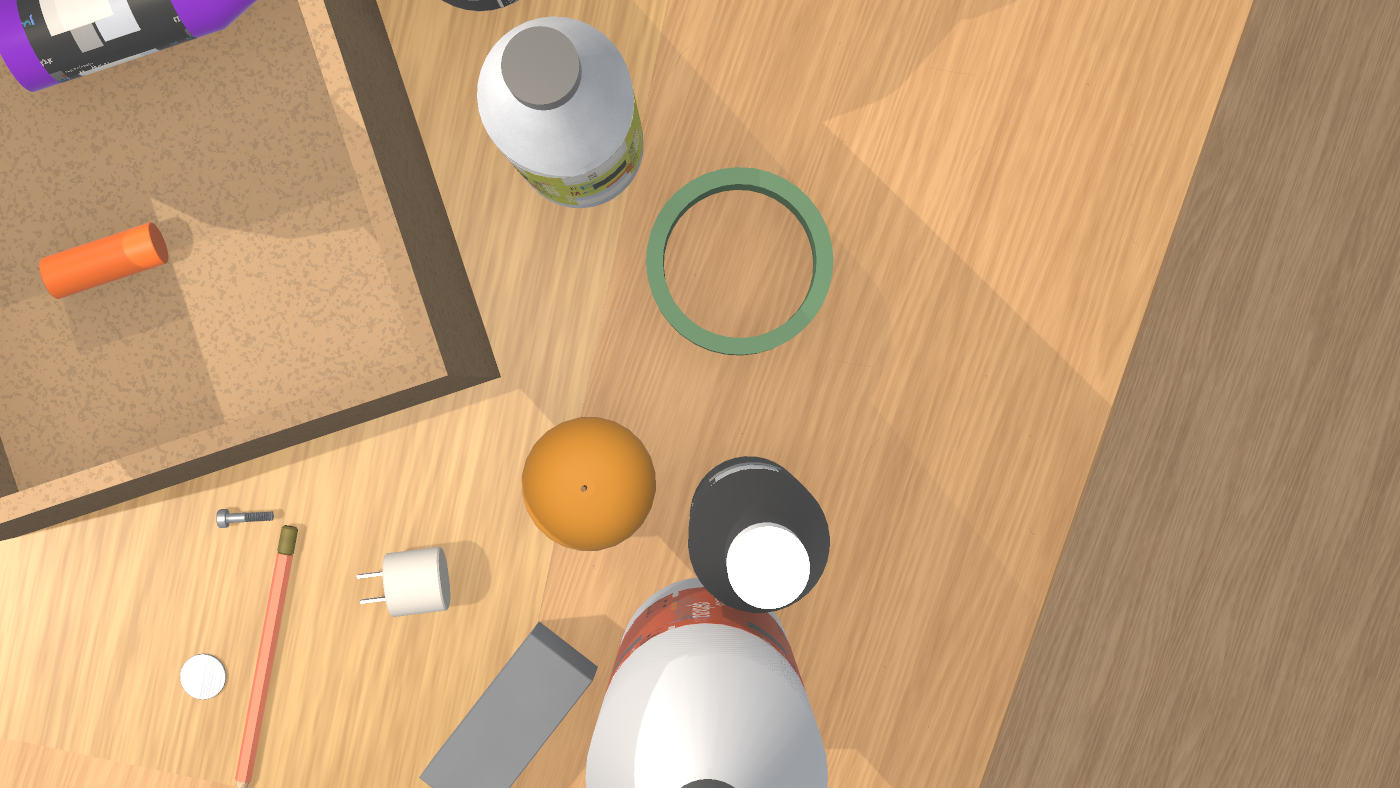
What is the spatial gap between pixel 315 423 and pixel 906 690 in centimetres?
33.2

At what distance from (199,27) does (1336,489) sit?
1220mm

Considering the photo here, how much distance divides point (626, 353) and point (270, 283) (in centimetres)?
18.4

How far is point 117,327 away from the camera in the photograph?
80.0cm

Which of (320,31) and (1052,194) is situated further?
(1052,194)

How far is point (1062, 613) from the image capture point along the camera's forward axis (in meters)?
1.572

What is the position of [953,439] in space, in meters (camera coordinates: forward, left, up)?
(0.804, -0.129, -0.023)

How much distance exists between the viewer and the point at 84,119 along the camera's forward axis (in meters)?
0.799

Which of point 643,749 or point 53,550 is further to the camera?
point 53,550

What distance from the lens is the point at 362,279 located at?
80.0cm

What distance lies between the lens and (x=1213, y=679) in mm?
1572

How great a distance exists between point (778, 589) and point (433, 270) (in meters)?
0.224

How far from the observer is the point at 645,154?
31.61 inches

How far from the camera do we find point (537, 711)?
2.509 ft

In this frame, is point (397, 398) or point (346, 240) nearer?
point (397, 398)

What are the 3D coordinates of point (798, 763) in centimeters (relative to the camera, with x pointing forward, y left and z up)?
(55.2, -3.4, -12.9)

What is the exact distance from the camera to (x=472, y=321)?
30.06 inches
